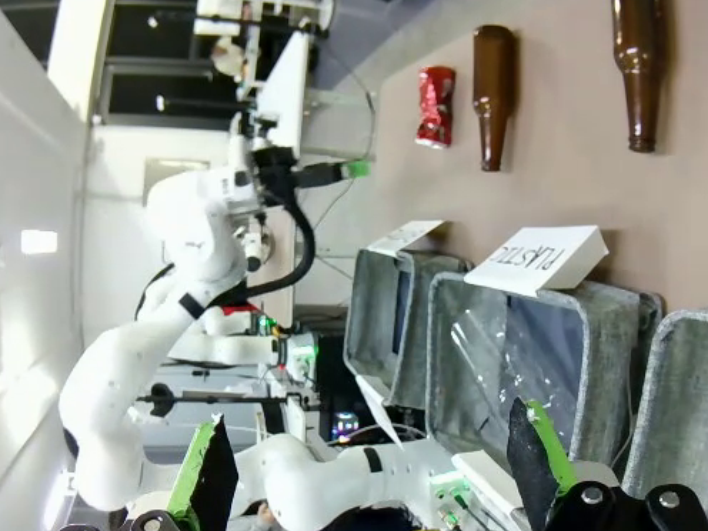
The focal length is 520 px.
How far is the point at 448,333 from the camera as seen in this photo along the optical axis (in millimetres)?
607

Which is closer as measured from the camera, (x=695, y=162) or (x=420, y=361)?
(x=695, y=162)

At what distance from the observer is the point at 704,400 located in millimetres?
298

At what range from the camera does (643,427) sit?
28.7 cm

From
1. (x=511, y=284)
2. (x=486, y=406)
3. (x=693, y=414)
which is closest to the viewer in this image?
(x=693, y=414)

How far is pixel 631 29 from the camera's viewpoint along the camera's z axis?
14.08 inches

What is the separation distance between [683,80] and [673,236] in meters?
0.13

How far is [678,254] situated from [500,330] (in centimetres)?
24.9

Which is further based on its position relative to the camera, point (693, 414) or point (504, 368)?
point (504, 368)

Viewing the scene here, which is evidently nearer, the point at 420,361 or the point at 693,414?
the point at 693,414

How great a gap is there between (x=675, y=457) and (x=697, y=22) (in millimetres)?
335

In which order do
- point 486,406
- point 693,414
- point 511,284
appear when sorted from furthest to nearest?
point 486,406 → point 511,284 → point 693,414

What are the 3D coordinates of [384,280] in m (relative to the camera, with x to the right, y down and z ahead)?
(0.048, 0.023, 0.814)

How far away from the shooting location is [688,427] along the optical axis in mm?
301

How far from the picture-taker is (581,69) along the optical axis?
1.615 feet

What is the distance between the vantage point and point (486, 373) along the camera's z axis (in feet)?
1.95

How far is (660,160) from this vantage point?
0.39m

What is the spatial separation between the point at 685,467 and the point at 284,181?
2.037 ft

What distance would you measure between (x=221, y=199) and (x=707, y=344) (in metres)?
0.63

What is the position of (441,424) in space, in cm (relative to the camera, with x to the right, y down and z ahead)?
(11.0, 19.6, 61.7)

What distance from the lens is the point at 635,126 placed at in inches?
14.88

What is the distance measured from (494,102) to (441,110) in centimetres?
16.7

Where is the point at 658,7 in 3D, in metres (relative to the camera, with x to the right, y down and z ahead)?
(0.258, -0.223, 0.350)
